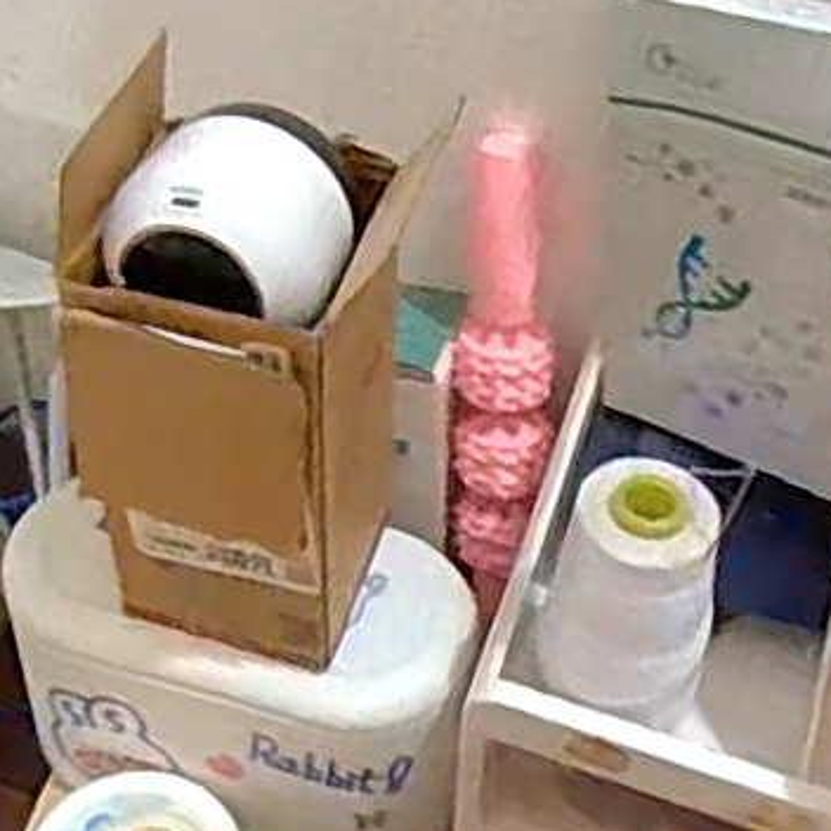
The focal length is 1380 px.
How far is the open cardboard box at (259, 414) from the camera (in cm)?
50.8
